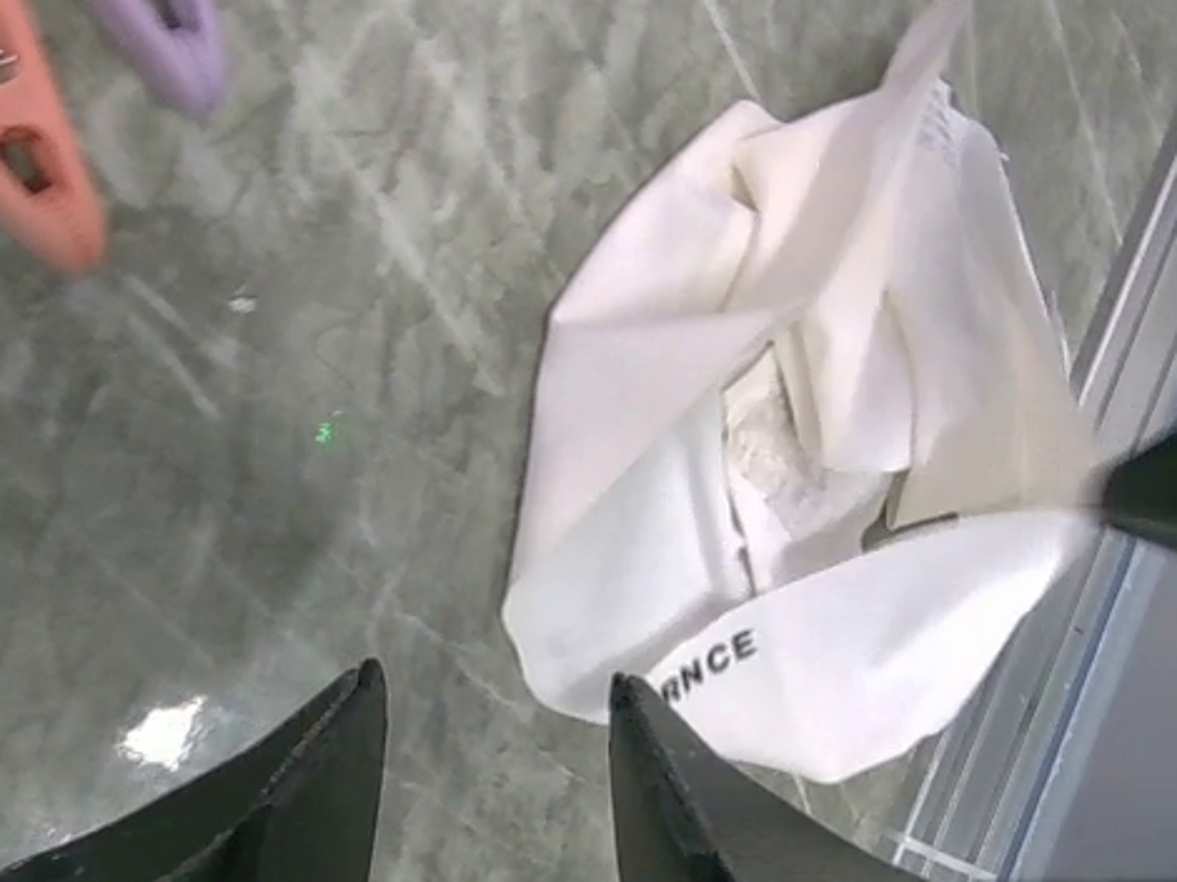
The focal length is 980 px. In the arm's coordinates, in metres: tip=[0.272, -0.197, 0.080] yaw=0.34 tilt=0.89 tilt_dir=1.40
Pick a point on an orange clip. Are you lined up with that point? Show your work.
Orange clip: pixel (13, 119)
Where the gripper would land if lowered vertically: (335, 619)
Gap right in the picture ~ -0.059 m
Gap up in the picture ~ 0.089 m
Picture right, in the arm's axes = (cos(yaw), sin(yaw)) = (cos(0.34), sin(0.34)) = (0.943, 0.333)
Picture up, in the arm's axes = (-sin(yaw), cos(yaw)) = (-0.333, 0.943)
Move = gap right * picture right + gap up * picture up = -0.059 * (0.943, 0.333) + 0.089 * (-0.333, 0.943) = (-0.085, 0.064) m
Target = tip + move = (0.272, -0.197) + (-0.085, 0.064) = (0.187, -0.133) m
Length of the move = sqrt((-0.085)**2 + 0.064**2) = 0.106 m
Lined up (within 0.02 m)? 0.106 >= 0.02, so no
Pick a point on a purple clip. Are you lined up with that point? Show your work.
Purple clip: pixel (156, 13)
Where the gripper would land if lowered vertically: (335, 619)
Gap right in the picture ~ -0.035 m
Gap up in the picture ~ 0.110 m
Picture right, in the arm's axes = (cos(yaw), sin(yaw)) = (cos(0.34), sin(0.34)) = (0.943, 0.333)
Picture up, in the arm's axes = (-sin(yaw), cos(yaw)) = (-0.333, 0.943)
Move = gap right * picture right + gap up * picture up = -0.035 * (0.943, 0.333) + 0.110 * (-0.333, 0.943) = (-0.070, 0.092) m
Target = tip + move = (0.272, -0.197) + (-0.070, 0.092) = (0.202, -0.105) m
Length of the move = sqrt((-0.070)**2 + 0.092**2) = 0.116 m
Lined up (within 0.02 m)? 0.116 >= 0.02, so no
